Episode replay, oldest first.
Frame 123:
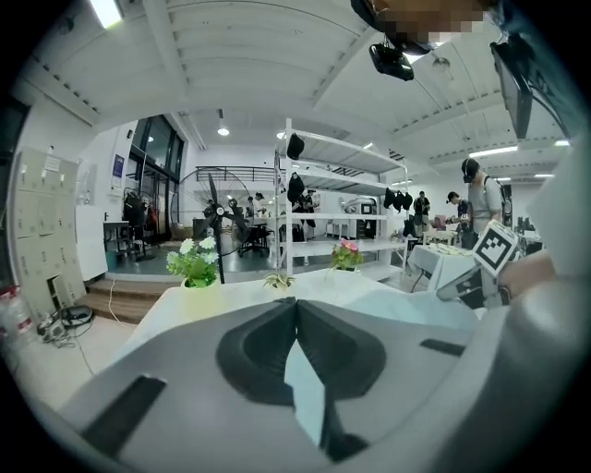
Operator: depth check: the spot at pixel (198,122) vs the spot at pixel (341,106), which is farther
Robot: The spot at pixel (198,122).
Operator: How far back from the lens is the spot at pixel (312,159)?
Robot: 1.88 m.
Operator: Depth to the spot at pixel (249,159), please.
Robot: 6.46 m.
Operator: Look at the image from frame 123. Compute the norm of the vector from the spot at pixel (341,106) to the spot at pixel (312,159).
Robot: 1.20 m.
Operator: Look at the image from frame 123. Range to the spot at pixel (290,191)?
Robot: 1.21 m.
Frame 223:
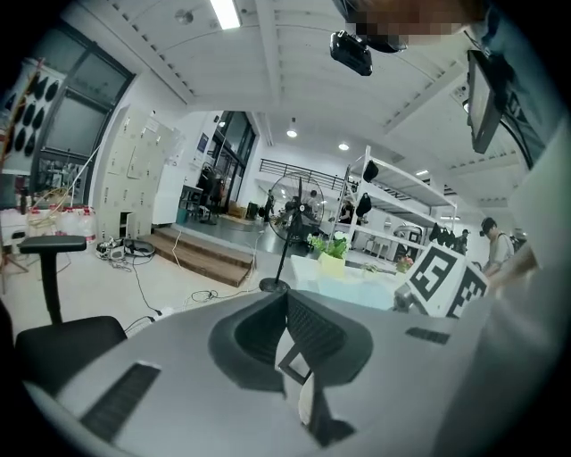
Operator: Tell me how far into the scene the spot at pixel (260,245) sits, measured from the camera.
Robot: 2.37 m.
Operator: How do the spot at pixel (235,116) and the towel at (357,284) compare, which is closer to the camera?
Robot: The towel at (357,284).
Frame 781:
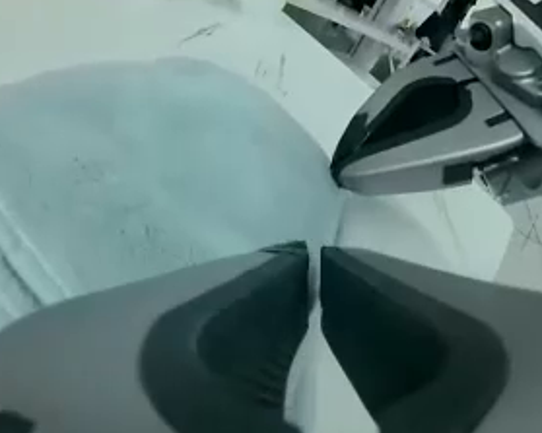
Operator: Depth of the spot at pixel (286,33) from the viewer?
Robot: 0.45 m.
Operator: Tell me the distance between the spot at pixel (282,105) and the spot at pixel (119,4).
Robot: 0.24 m.
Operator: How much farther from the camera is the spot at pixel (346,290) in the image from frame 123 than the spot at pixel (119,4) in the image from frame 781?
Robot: 0.12 m.
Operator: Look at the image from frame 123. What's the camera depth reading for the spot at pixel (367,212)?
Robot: 1.78 m.
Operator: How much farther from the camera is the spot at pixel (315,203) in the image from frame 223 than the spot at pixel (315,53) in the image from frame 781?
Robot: 1.11 m.
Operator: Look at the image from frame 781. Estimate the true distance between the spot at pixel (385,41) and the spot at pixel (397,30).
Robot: 0.64 m.
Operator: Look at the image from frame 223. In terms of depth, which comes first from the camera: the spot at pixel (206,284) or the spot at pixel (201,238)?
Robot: The spot at pixel (206,284).
